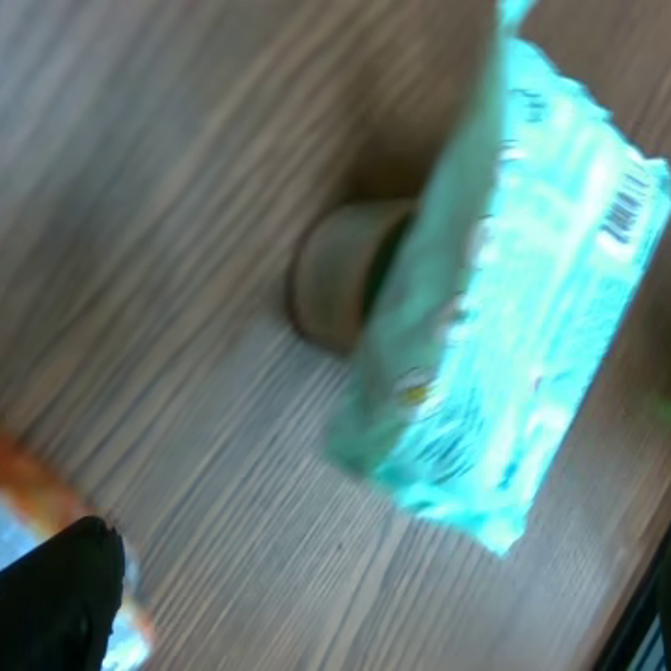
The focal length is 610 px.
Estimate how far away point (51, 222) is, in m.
0.20
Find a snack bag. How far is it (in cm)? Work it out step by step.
Pixel: (515, 276)
Endpoints: (415, 514), (589, 97)
Size in the image = √((589 − 415)² + (514 − 97)²) = 452 px
True size ≈ 11.8 cm
Distance = focal length × true size / size in the image = 610 × 11.8 / 452 = 15.9 cm
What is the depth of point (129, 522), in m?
0.22
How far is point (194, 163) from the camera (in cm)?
21.2
